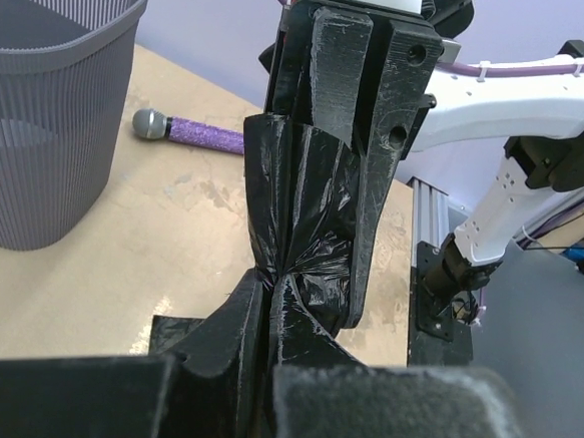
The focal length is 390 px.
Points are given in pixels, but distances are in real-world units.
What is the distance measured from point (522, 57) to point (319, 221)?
729 mm

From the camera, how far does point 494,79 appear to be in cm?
32.9

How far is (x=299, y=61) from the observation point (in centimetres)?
16.1

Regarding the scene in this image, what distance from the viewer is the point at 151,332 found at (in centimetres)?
48.5

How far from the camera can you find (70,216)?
49.1cm

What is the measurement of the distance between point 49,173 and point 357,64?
0.367 meters

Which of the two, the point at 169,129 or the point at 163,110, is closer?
the point at 169,129

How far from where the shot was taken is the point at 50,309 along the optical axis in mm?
454

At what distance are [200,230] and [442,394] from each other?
592 millimetres

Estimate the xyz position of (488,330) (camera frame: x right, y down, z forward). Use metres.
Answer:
(0.361, 0.204, 0.717)

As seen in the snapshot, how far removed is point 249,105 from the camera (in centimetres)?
84.5

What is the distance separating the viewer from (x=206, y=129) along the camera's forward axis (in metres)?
0.689

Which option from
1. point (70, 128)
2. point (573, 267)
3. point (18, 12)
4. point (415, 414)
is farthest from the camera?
point (573, 267)

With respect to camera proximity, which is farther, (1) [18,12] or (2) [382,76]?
(1) [18,12]

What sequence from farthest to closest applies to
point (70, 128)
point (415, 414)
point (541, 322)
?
point (541, 322), point (70, 128), point (415, 414)

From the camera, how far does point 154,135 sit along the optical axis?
2.140ft

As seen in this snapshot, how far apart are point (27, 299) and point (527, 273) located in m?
0.940

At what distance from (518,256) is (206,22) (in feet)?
2.803

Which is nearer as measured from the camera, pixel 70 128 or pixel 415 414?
pixel 415 414

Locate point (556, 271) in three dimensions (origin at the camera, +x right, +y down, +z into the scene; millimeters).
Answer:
(629, 124, 925)

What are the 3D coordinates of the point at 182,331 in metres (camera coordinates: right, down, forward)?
(-0.140, 0.143, 0.499)

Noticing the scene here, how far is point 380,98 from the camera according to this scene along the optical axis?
158 mm

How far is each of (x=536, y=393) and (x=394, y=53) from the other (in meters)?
0.744
